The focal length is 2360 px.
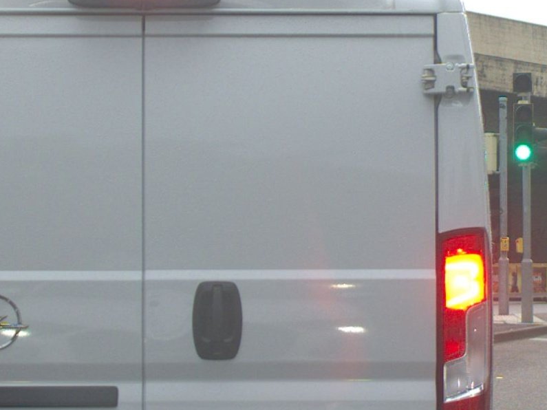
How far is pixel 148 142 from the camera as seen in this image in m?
6.69

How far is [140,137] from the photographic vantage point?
264 inches

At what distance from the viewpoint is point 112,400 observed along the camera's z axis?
6701 millimetres

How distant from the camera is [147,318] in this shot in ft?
21.9

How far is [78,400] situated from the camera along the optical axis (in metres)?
6.66

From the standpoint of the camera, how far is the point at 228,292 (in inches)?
263

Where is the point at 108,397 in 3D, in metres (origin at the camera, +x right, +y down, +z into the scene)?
(-0.47, 0.55, 6.70)

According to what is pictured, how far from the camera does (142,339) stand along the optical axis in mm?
6697

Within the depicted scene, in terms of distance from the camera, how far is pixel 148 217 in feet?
21.9

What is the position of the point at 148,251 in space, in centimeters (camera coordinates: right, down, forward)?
(-35, 13, 668)

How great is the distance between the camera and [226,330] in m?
6.66
